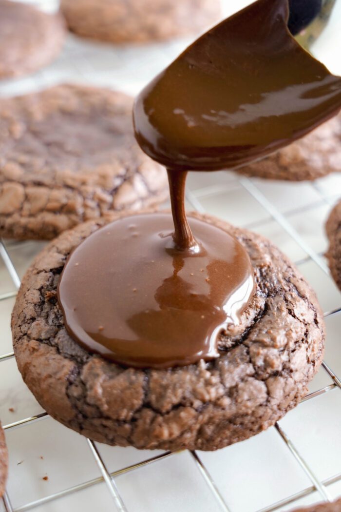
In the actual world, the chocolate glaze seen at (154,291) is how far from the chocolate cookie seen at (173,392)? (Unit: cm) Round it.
3
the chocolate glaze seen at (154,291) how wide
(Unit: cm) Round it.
5
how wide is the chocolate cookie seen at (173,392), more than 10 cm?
no
